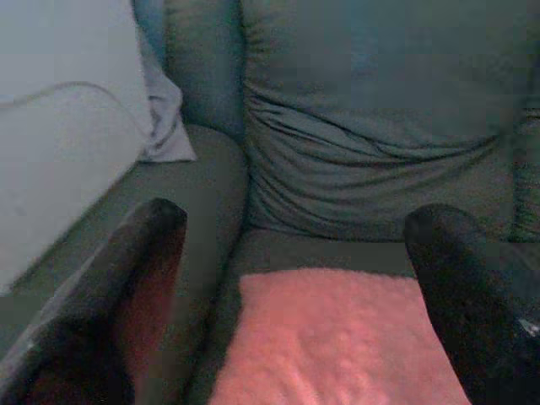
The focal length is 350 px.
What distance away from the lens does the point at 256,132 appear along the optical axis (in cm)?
60.1

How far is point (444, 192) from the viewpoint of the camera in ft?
1.886

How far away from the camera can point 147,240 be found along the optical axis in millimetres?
74

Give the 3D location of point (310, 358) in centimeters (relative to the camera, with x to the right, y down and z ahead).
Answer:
(3.1, 12.7, 27.7)

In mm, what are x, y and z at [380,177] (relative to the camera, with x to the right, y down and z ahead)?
(177, -41, 562)

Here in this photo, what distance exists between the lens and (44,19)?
281 millimetres

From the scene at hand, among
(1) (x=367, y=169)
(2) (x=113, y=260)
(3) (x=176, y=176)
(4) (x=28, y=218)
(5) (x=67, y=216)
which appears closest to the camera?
(2) (x=113, y=260)

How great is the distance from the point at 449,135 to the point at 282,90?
281 mm

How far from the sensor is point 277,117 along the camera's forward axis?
0.573 metres

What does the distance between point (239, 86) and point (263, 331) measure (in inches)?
17.67

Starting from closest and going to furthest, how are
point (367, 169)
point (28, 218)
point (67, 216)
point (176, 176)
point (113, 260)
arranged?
point (113, 260)
point (28, 218)
point (67, 216)
point (176, 176)
point (367, 169)

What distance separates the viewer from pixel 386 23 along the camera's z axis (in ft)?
1.615

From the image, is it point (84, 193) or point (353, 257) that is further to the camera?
point (353, 257)

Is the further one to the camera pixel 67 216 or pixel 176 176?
pixel 176 176

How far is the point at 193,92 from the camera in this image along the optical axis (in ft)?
2.075

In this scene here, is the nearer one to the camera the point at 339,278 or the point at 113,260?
the point at 113,260

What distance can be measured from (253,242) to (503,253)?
0.505 m

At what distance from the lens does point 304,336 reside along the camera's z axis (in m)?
0.296

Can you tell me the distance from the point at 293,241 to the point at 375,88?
0.276 meters

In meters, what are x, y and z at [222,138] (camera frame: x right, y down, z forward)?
(-0.091, -0.113, 0.611)

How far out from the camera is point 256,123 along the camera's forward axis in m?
0.600

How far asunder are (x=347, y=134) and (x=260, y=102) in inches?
6.25

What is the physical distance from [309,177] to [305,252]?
12.4cm
